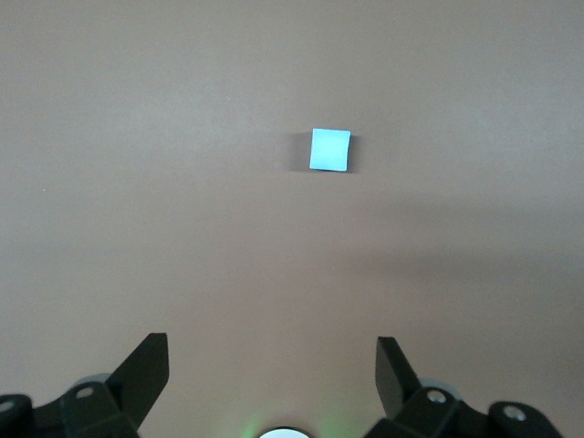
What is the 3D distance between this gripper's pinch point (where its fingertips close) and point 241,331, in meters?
0.534

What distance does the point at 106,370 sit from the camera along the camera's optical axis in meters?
0.701

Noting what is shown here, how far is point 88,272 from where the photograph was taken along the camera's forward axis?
0.669m

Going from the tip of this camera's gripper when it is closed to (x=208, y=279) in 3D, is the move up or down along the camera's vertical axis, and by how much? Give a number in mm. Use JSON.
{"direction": "down", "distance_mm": 43}

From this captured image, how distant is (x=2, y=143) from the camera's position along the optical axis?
0.635m

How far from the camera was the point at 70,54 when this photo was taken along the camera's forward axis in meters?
0.602

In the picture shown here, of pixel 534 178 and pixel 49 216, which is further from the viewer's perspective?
pixel 49 216

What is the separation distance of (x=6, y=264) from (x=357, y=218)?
2.204ft

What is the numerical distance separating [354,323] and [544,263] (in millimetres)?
348

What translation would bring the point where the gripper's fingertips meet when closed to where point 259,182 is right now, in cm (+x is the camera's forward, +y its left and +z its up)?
(45.7, 5.1, 13.2)

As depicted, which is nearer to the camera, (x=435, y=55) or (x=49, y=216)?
(x=435, y=55)

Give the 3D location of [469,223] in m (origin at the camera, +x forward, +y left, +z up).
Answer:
(0.610, -0.303, 0.000)

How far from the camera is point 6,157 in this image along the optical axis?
0.639m

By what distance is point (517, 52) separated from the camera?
0.559 metres

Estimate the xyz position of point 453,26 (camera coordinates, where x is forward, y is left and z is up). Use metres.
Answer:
(0.559, -0.252, 0.314)

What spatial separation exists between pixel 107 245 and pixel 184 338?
22.9cm

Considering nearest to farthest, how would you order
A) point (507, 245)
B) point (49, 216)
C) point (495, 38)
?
point (495, 38)
point (507, 245)
point (49, 216)

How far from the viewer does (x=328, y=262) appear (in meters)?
0.637

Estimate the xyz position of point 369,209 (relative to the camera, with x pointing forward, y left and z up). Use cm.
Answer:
(61.7, -12.9, 2.4)

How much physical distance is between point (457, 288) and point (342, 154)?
32.3 cm

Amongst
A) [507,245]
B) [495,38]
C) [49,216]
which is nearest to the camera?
[495,38]

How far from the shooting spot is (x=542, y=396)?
0.654 meters

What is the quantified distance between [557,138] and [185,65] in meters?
0.631

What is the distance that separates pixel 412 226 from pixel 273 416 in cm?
45.9

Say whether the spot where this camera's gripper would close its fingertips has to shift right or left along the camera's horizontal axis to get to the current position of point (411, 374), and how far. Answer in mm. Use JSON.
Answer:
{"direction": "right", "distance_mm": 50}

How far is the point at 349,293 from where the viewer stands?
64.5cm

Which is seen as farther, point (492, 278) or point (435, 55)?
point (492, 278)
